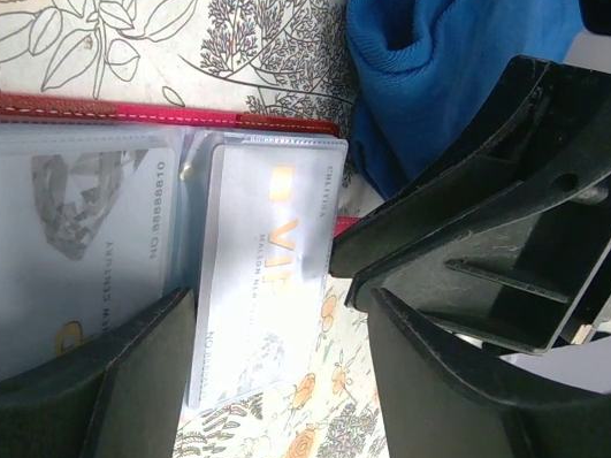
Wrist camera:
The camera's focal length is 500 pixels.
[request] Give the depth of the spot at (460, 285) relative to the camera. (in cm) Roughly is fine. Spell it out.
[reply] Eighteen centimetres
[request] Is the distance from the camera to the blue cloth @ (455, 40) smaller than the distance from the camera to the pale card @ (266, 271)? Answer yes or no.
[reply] No
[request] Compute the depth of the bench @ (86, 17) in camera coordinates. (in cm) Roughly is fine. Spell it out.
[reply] Eleven centimetres
